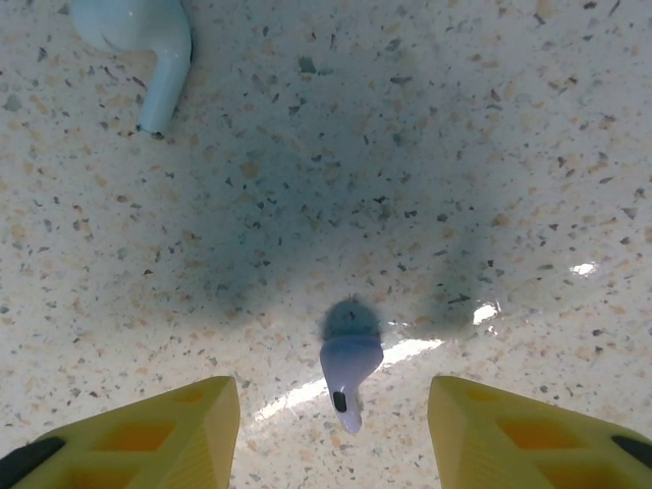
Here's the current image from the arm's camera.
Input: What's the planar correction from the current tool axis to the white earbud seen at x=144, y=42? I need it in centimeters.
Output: 3.9 centimeters left / 7.4 centimeters up
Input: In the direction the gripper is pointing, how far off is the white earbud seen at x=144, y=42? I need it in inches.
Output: 0.9 inches
